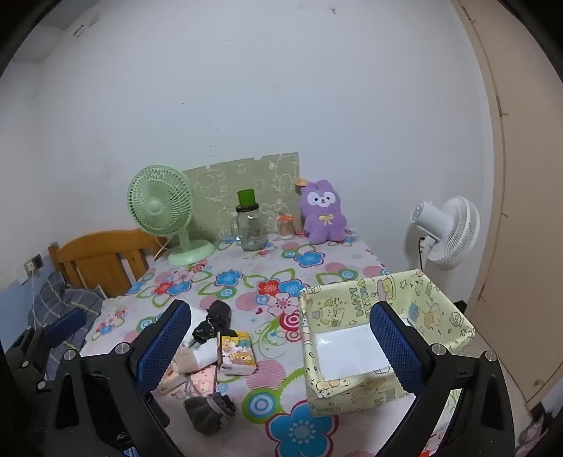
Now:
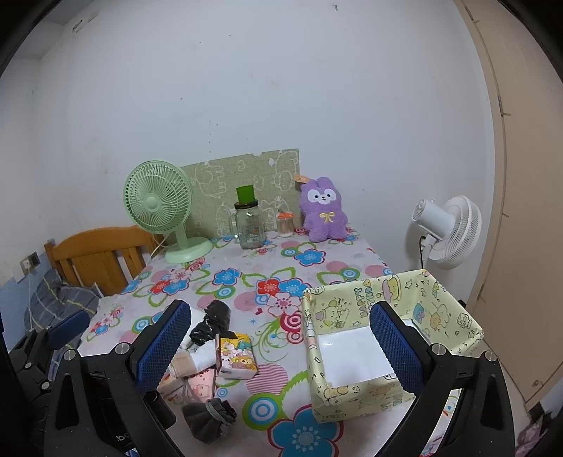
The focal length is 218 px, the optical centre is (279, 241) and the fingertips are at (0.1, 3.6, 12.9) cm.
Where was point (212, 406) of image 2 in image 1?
[213, 400]
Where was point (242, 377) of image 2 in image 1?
[243, 373]
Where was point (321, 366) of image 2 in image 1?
[315, 361]
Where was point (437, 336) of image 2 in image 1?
[431, 335]
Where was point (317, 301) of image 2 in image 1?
[313, 300]
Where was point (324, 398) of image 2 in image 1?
[317, 390]
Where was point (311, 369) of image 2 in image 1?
[306, 363]
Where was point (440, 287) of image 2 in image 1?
[433, 286]
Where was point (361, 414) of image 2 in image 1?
[355, 409]
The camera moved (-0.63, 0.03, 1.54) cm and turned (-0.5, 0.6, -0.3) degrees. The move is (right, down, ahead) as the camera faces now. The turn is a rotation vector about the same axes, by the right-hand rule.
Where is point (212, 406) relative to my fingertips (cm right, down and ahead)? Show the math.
In image 1: (213, 400)
Lens distortion: too large to triangulate
Depth by eye ≈ 17.9 cm
Right of the camera ≈ -7.4 cm
Down from the camera ≈ 18.3 cm
From the fingertips = (right, down, depth) − fingertips = (-7.4, 18.3, 17.9) − (0.1, 3.6, 12.9) = (-7.5, 14.7, 5.0) cm
Would closing now pinch that exact spot? no
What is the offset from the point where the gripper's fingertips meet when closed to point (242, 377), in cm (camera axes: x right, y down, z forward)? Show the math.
In image 1: (243, 373)
Lens distortion: too large to triangulate
Depth by eye ≈ 25.0 cm
Right of the camera ≈ -5.0 cm
Down from the camera ≈ 18.6 cm
From the fingertips = (right, down, depth) − fingertips = (-5.0, 18.6, 25.0) − (0.1, 3.6, 12.9) = (-5.1, 15.0, 12.1) cm
Would closing now pinch that exact spot? no
